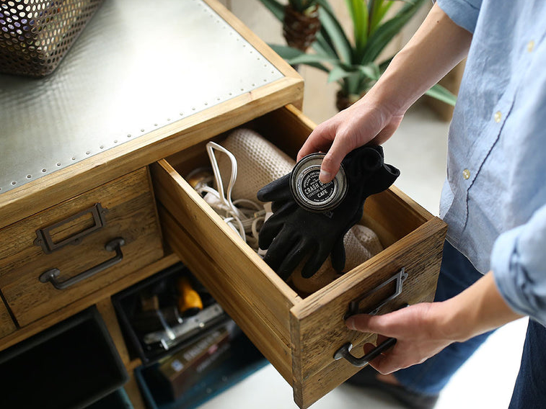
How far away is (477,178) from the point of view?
720mm

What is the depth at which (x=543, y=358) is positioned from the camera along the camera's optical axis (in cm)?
73

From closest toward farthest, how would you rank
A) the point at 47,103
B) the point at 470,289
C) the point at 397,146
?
the point at 470,289 → the point at 47,103 → the point at 397,146

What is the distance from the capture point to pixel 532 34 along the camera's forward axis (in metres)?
0.61

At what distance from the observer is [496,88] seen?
69 centimetres

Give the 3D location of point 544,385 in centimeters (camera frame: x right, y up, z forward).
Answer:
(35, -23, 73)

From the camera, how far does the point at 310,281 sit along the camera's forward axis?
0.80m

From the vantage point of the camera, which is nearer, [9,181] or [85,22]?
[9,181]

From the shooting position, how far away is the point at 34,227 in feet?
2.69

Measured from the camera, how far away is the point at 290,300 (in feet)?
2.15

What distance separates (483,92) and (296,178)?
259mm

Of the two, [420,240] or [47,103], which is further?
[47,103]

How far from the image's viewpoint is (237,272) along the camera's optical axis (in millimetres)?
770

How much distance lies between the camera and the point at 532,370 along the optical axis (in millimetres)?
750

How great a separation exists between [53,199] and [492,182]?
59 centimetres

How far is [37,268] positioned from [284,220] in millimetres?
400

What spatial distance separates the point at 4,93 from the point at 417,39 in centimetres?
66

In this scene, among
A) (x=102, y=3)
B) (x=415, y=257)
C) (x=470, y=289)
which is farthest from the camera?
(x=102, y=3)

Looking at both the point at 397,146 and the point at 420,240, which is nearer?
the point at 420,240

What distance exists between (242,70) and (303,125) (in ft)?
0.50

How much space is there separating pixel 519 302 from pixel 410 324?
0.53 feet

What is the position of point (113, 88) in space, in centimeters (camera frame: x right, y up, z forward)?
(-27, 20, 94)

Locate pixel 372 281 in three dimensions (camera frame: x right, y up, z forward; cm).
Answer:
(12, -10, 71)
